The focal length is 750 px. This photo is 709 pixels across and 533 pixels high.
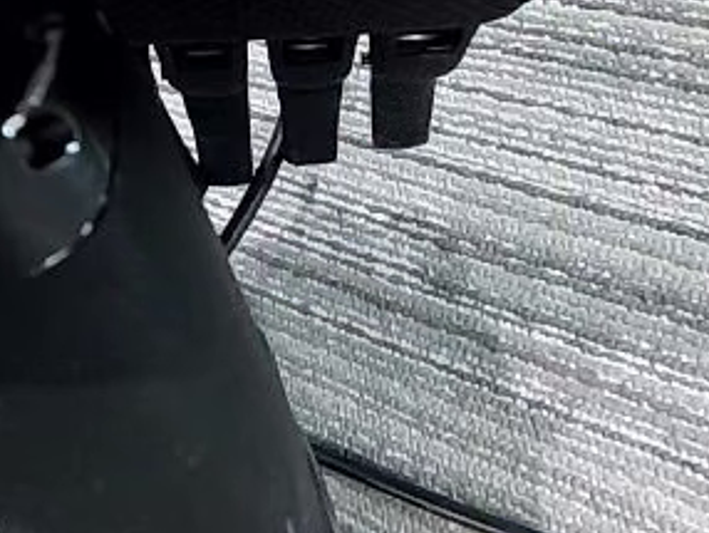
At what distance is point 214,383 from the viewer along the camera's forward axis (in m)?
0.08

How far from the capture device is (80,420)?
7.0 centimetres

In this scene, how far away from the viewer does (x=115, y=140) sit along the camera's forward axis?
6.7cm

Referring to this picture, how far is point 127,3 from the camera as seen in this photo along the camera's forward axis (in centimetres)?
6.3

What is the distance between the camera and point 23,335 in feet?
0.21

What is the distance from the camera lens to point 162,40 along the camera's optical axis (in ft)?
0.23

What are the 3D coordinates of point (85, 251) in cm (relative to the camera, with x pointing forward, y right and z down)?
(6.5, -2.4, -0.1)

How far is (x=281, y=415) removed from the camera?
93mm

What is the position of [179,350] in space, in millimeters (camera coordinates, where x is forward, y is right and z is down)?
(76, -18, 9)

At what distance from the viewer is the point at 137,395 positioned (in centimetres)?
7.3

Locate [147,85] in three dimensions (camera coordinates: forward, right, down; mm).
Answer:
(73, -21, -18)

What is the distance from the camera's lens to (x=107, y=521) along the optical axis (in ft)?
0.25
